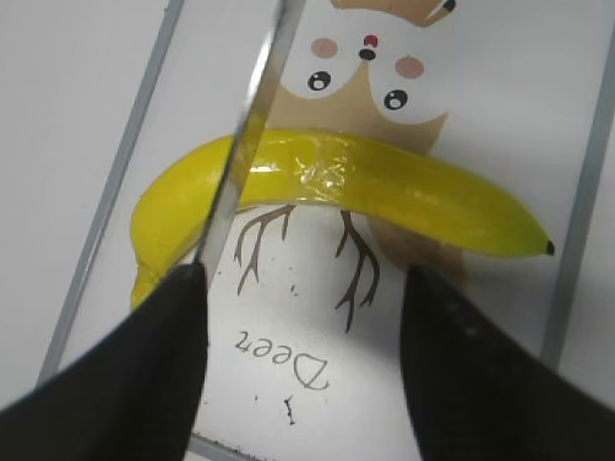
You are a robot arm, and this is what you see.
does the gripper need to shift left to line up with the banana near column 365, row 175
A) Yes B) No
B) No
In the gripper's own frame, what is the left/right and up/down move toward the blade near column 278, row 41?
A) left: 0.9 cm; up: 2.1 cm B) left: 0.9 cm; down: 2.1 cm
A) left: 0.9 cm; up: 2.1 cm
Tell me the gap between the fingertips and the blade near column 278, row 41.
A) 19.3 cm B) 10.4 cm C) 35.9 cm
A) 19.3 cm
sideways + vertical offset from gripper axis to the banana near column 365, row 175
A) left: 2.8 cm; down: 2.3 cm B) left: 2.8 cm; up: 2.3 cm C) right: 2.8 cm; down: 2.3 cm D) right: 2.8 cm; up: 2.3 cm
C) right: 2.8 cm; down: 2.3 cm
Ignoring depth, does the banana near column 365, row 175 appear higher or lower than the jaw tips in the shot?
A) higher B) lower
A) higher
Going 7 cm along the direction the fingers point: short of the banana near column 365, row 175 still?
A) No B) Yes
B) Yes
